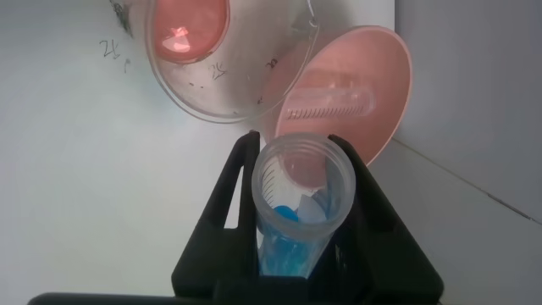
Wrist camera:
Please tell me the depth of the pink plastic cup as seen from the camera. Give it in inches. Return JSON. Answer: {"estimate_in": 11.2}
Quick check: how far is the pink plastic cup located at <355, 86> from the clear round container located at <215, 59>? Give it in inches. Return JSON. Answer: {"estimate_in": 5.8}
